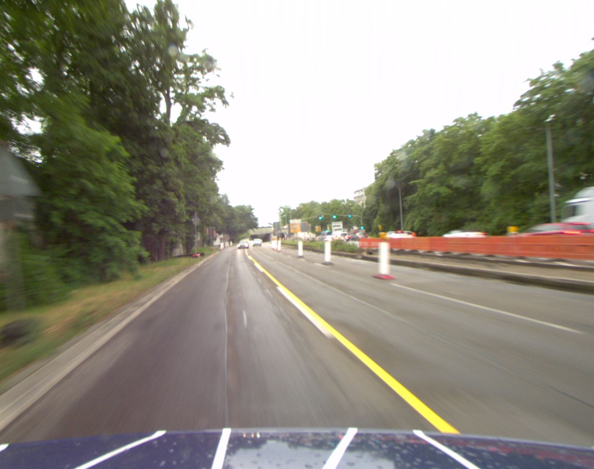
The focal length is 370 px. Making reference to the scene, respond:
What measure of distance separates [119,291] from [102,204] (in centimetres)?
352

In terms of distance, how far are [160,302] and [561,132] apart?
121 ft

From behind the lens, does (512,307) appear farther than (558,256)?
No

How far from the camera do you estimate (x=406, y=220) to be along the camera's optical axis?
217 ft

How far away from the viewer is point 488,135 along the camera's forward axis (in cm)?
4919

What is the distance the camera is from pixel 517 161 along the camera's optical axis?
43.4 metres

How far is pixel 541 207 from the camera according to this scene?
38671 millimetres

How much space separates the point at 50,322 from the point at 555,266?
57.4 feet

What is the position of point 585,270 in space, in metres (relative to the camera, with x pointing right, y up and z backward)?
(9.68, -1.29, -15.13)

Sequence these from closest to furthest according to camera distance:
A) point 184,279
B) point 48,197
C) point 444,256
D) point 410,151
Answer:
point 48,197
point 184,279
point 444,256
point 410,151

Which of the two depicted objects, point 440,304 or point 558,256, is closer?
point 440,304

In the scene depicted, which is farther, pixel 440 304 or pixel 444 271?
pixel 444 271

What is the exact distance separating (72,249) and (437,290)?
12.3 m

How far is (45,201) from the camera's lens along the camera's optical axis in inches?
430

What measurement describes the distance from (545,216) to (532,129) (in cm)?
810

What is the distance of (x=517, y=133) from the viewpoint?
42.2 meters

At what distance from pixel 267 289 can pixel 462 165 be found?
46747 mm

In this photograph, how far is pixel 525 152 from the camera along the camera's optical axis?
134 ft

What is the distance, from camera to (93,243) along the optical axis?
41.8 feet

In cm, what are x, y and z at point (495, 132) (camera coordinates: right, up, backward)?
(2003, 1068, -4437)

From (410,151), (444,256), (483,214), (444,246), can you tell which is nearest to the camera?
(444,256)

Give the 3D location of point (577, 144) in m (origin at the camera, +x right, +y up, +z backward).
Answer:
(22.41, 7.35, -36.13)

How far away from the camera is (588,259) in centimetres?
1628
